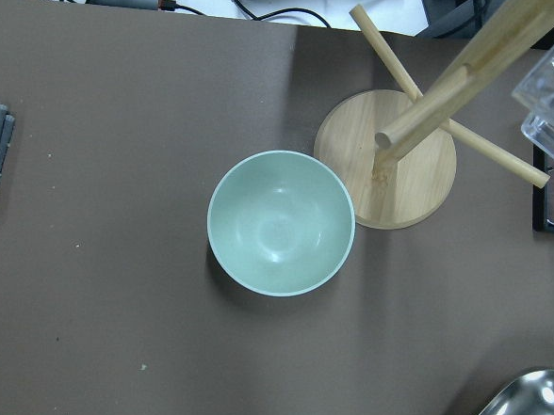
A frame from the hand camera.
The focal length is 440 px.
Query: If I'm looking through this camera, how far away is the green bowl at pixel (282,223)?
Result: 17.2 in
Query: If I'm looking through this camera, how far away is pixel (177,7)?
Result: 23.0 in
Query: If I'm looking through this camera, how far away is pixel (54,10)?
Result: 19.0 in
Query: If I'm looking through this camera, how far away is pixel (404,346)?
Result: 17.1 in
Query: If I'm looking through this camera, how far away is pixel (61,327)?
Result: 16.8 in
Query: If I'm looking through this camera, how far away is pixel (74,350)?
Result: 16.7 in
